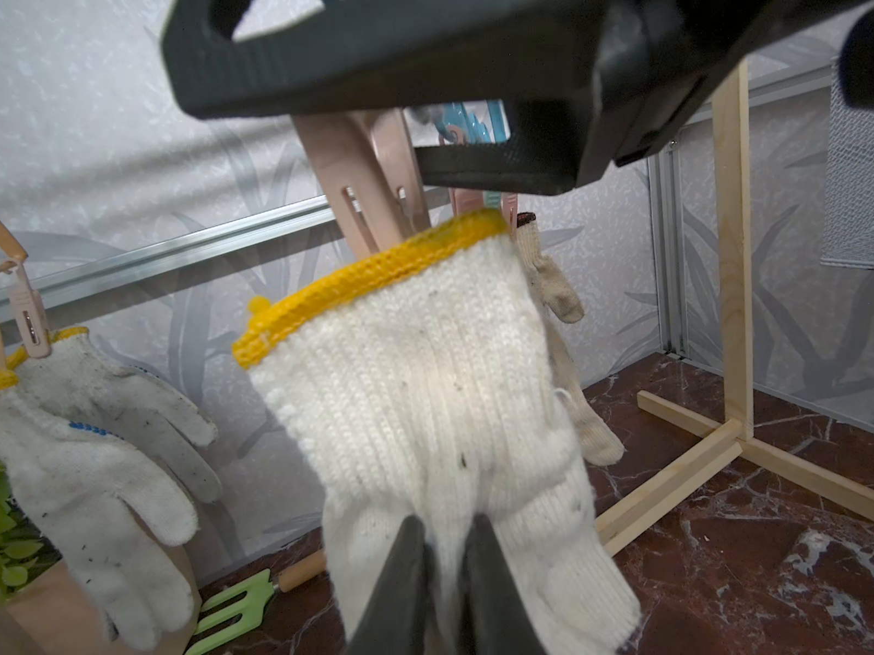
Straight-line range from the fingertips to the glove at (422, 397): 3.4 cm.
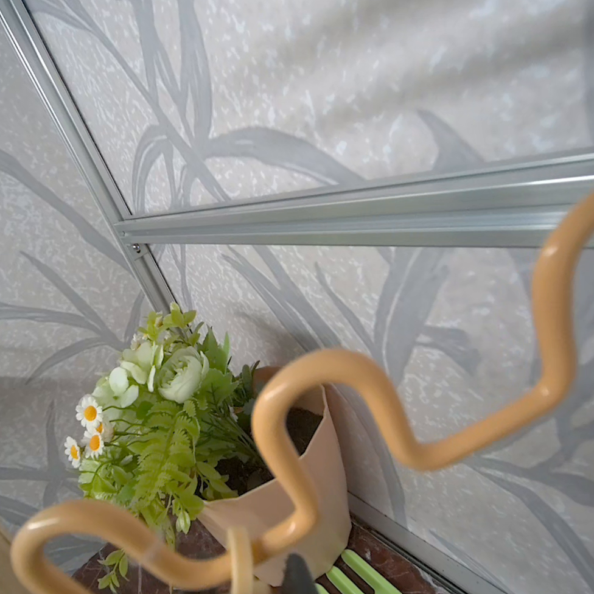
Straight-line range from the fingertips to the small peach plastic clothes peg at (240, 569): 1.8 cm.
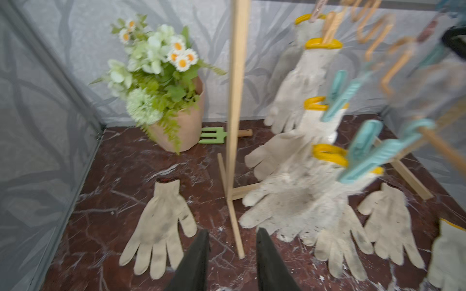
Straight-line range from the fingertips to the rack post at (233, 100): 15.0 cm.
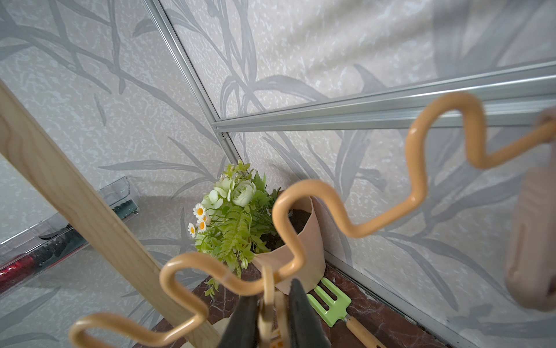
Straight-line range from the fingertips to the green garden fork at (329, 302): 42.4 cm.
